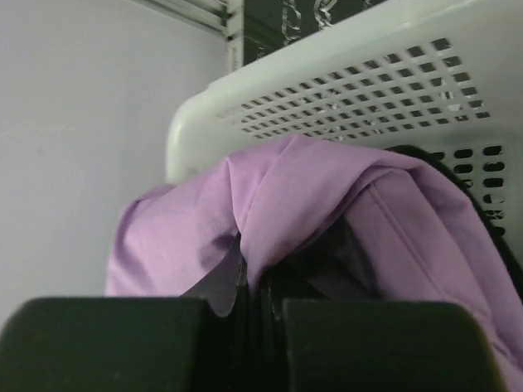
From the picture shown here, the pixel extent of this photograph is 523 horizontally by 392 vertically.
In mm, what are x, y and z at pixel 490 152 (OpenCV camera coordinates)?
(135, -25, 188)

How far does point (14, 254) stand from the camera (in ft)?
0.98

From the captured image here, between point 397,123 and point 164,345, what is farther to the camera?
point 397,123

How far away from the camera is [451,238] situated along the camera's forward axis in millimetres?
113

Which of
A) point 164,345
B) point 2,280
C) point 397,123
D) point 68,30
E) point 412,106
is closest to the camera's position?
point 164,345

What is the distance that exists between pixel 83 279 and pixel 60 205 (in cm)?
8.2

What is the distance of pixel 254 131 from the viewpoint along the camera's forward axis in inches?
10.53

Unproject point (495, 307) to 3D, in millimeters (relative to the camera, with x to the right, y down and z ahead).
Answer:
(86, 41, 117)

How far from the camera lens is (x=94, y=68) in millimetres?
344

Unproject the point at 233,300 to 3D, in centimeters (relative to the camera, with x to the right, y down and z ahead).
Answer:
(-0.7, 2.4, 7.4)

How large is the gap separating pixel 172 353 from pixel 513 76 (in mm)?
169

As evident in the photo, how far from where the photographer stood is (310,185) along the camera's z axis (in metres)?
0.11

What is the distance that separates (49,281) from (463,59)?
1.236ft

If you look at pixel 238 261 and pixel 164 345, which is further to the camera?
pixel 238 261

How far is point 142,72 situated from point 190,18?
10.1 cm

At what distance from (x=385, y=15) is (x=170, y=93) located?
1.058ft

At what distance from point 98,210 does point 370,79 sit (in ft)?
1.00

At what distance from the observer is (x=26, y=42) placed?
11.97 inches

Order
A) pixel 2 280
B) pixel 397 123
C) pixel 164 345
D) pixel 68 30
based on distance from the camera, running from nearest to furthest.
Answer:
pixel 164 345, pixel 397 123, pixel 2 280, pixel 68 30

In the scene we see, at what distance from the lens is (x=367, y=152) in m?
0.11

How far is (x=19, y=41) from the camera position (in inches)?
11.83

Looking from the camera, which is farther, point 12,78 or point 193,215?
point 12,78

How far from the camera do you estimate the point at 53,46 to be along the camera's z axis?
1.047 feet
